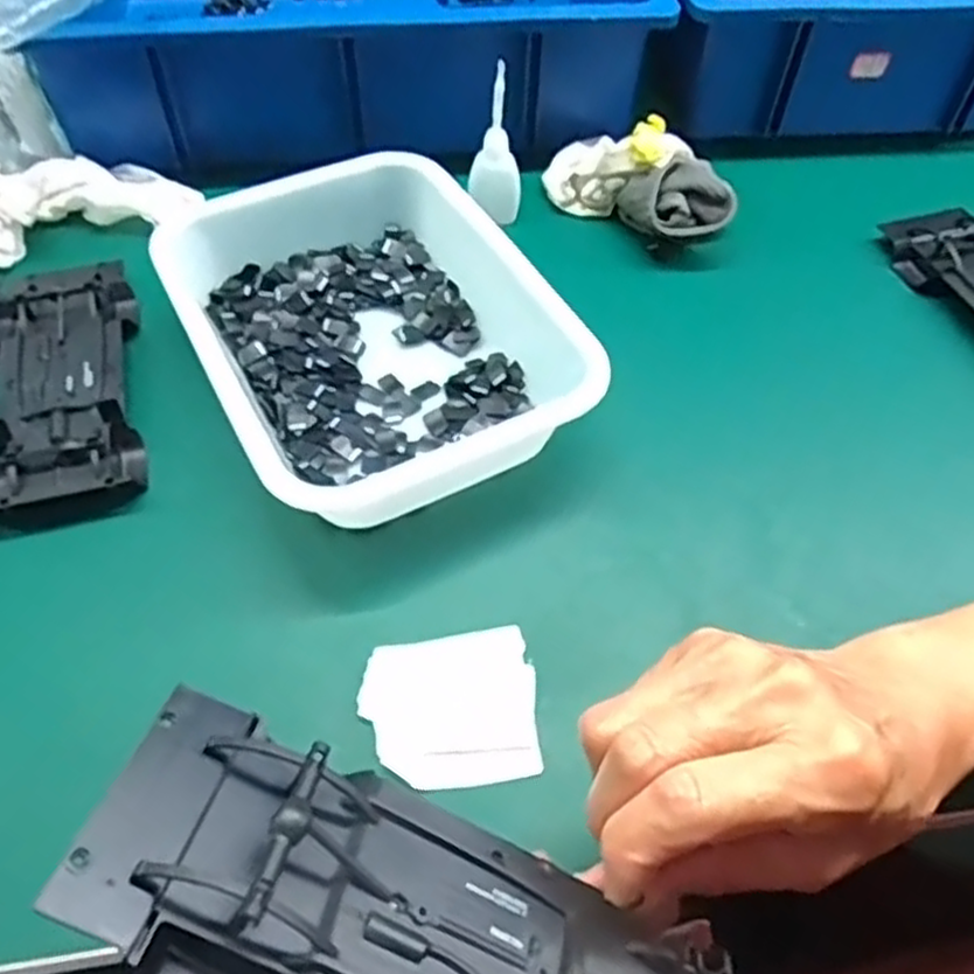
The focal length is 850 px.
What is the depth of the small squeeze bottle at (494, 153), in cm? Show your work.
Opposite edges: (498, 61), (513, 222)
Real size ≈ 10.7 cm
Size in the image = sqrt((513 - 498)^2 + (222 - 61)^2) = 162 px
Depth = focal length * real size / size in the image = 850 * 10.7 / 162 = 56.1 cm
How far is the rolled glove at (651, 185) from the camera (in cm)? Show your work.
Opposite edges: (553, 157), (736, 211)
Real size ≈ 13.4 cm
Size in the image = sqrt((736 - 553)^2 + (211 - 157)^2) = 191 px
Depth = focal length * real size / size in the image = 850 * 13.4 / 191 = 59.6 cm
